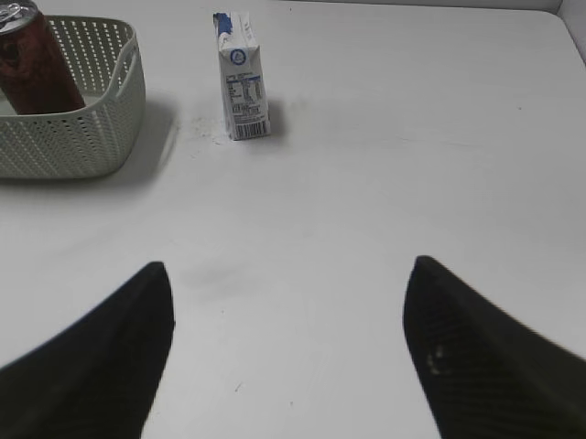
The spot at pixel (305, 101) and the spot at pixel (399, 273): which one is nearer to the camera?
spot at pixel (399, 273)

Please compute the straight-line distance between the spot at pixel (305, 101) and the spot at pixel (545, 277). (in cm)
28.8

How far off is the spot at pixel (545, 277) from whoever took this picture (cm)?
35.4

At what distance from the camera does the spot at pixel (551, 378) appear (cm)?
6.9

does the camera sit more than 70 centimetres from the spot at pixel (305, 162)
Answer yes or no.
no

